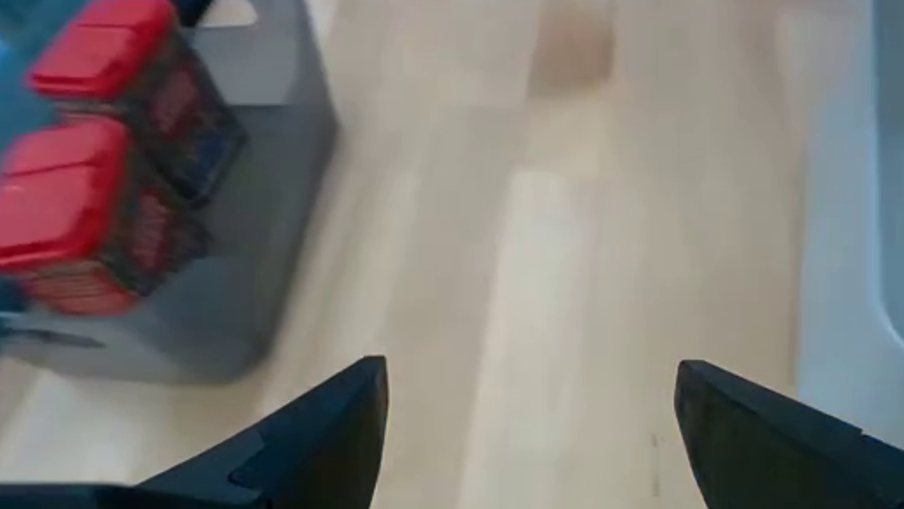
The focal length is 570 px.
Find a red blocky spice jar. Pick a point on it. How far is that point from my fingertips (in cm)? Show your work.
Where the fingertips would meet: pixel (519, 386), depth ≈ 11.0 cm
Red blocky spice jar: pixel (88, 230), depth ≈ 20.5 cm
Ahead = object depth - fingertip depth = 20.5 - 11.0 = 9.5 cm
Right of the fingertips ≈ -14.8 cm
Down from the fingertips ≈ -3.9 cm
Distance = √(ahead² + right² + down²) = √(9.5² + (-14.8)² + (-3.9)²) = 18.0 cm
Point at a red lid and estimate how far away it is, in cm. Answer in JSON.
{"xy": [50, 200], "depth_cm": 20.8}
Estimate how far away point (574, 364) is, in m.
0.24
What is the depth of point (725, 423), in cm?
8.7
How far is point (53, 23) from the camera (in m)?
0.28
